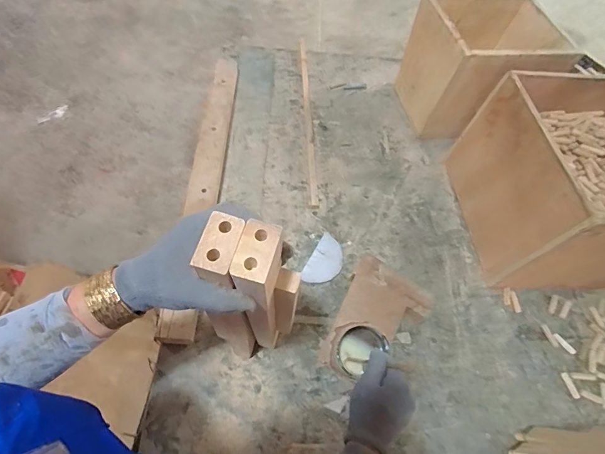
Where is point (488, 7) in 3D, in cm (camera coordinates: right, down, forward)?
(42.8, -51.3, 87.0)

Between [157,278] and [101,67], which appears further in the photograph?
[101,67]

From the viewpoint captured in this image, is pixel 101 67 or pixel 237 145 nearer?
pixel 237 145

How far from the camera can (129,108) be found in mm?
1954

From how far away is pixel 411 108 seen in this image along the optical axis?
92.8cm

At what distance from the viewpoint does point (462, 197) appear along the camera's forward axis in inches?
31.78

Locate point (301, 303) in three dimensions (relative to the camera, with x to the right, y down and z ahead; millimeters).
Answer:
(-4, 136, 635)

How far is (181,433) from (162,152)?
1.49 meters

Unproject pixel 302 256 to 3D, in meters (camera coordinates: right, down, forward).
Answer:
(-0.002, 0.056, 0.686)

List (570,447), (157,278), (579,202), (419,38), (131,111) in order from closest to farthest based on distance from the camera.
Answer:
(157,278)
(570,447)
(579,202)
(419,38)
(131,111)

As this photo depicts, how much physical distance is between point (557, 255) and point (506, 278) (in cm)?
10.1

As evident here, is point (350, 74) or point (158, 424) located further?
point (350, 74)

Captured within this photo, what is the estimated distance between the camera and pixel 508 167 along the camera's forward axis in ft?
2.24

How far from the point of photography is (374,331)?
0.57 meters

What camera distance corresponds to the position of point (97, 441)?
25.2cm

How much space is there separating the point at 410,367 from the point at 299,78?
74.3cm

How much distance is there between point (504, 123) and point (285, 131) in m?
0.45

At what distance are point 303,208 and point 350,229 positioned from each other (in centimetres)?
10.4

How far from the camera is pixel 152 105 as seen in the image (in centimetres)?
197.5

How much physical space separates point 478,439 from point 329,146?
0.62m

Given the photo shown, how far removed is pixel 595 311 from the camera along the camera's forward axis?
725 mm

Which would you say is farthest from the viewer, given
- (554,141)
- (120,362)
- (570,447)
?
(120,362)

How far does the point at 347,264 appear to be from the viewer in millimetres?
693
